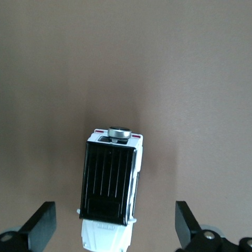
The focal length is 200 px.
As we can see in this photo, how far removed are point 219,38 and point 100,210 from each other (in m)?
0.197

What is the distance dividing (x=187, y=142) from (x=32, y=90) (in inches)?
6.95

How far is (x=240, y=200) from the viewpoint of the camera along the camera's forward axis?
0.212 metres

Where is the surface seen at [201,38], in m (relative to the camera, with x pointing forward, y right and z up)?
(0.201, 0.075, 0.087)

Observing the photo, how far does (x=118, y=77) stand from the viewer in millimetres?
213

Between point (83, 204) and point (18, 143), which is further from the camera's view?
point (18, 143)

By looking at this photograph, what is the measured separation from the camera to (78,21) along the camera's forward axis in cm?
21.2

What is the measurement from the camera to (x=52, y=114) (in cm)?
22.4

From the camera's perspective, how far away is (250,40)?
19.7 cm

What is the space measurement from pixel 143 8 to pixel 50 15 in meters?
0.098

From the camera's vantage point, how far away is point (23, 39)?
0.220 meters

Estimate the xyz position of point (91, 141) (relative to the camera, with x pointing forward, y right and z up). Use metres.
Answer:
(0.170, -0.029, -0.013)

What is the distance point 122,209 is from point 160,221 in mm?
75

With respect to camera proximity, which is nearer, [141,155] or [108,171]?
[108,171]

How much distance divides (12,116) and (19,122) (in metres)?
0.010

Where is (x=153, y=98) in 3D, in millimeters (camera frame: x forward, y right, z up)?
(211, 29, 28)

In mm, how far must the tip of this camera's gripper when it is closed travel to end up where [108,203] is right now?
11

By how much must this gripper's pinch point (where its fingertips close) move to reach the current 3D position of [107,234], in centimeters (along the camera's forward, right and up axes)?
(1.7, -0.8, -3.3)

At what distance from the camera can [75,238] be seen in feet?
0.772

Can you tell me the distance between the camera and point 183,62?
20.5 centimetres

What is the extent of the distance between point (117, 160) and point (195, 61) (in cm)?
12.6

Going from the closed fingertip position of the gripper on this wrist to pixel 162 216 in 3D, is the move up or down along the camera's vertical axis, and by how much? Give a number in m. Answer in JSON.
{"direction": "down", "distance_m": 0.036}

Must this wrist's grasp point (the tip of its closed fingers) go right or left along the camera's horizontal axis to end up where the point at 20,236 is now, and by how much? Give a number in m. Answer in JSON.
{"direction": "left", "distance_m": 0.047}

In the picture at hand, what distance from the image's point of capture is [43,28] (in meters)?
0.216

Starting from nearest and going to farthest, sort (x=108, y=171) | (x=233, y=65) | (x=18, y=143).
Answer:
(x=108, y=171)
(x=233, y=65)
(x=18, y=143)

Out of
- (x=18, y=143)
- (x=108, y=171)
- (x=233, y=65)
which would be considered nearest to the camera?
(x=108, y=171)
